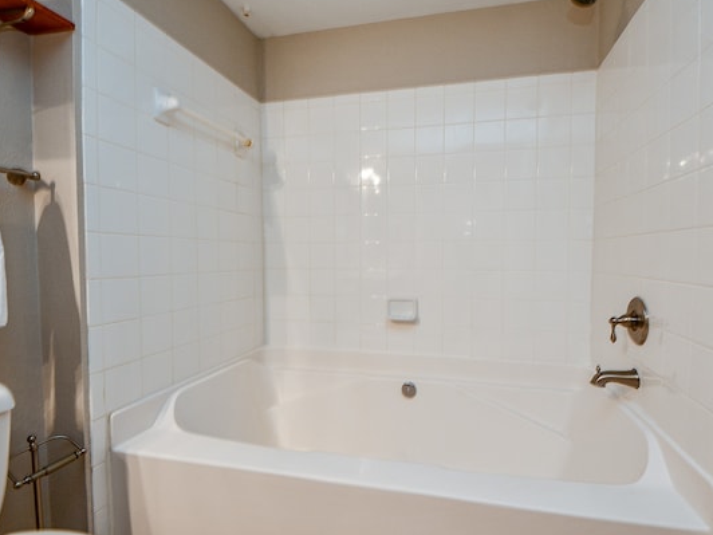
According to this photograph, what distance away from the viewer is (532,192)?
1717mm

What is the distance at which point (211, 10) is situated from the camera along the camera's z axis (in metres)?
1.71

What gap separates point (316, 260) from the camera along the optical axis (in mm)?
2053

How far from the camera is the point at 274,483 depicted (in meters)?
1.10

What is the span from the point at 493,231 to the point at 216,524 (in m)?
1.56

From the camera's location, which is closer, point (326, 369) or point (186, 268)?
point (186, 268)

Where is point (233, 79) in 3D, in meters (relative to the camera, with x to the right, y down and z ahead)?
(-0.58, -0.90, 1.86)

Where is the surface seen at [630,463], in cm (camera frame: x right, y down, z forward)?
(84, 60, 111)

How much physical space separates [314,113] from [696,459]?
6.59 feet

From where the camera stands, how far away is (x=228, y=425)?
1.69 m

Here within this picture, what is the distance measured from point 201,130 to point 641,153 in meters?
1.66

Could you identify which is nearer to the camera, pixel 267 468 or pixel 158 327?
pixel 267 468

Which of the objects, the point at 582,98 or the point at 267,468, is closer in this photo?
the point at 267,468

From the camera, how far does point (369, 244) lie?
197 cm

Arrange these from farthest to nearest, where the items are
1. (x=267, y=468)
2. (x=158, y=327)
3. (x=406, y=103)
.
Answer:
(x=406, y=103), (x=158, y=327), (x=267, y=468)

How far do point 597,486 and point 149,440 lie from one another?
4.46ft

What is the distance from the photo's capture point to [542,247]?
5.65 feet

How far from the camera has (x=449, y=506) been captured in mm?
957

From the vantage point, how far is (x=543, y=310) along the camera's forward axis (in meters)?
1.73

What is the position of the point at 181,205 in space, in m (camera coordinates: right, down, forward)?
(-0.68, -0.24, 1.54)

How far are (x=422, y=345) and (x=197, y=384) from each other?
3.38ft

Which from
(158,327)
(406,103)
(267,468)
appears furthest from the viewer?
(406,103)

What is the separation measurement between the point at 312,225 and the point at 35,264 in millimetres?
1138
